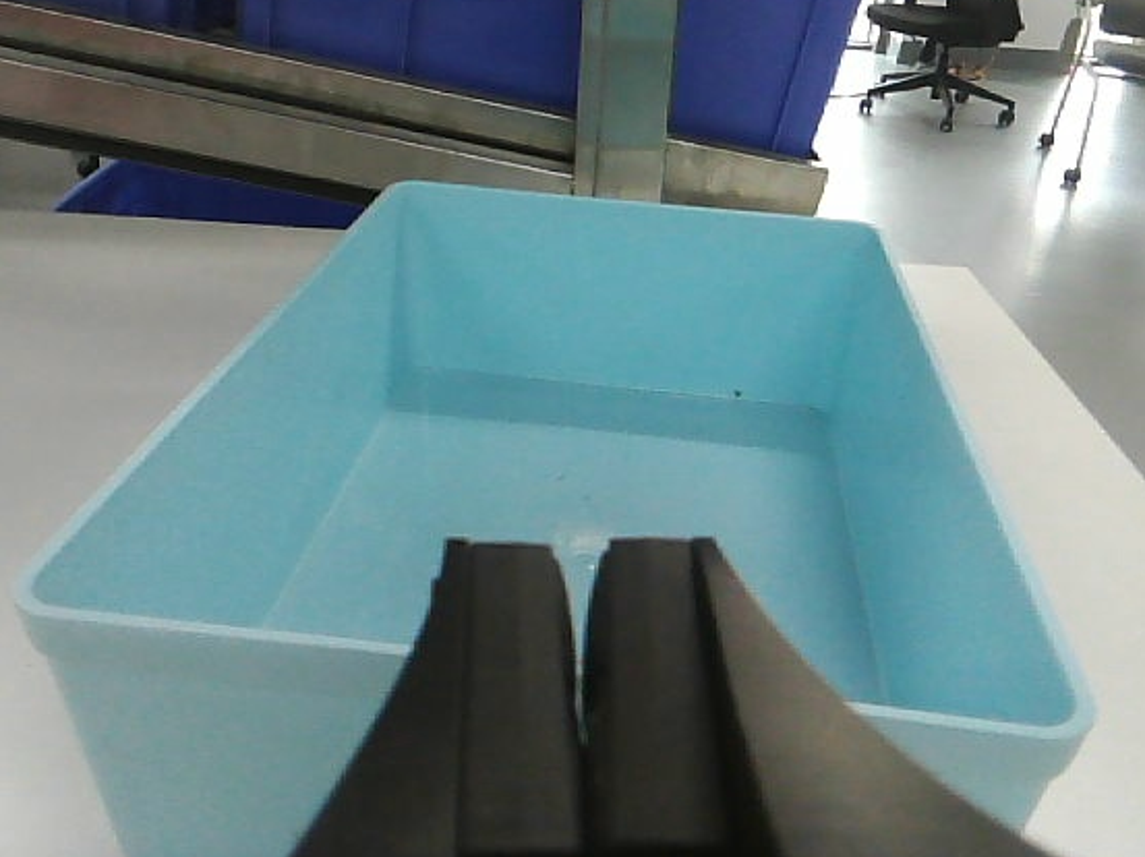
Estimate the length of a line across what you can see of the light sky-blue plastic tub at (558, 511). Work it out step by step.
Actual size ≈ 24.6 cm
Endpoints: (60, 538), (986, 489)
Size in pixels = √((986 - 60)² + (538 - 489)²) = 927 px
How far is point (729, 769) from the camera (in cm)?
7.7
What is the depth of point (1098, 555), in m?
0.441
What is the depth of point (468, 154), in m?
0.731
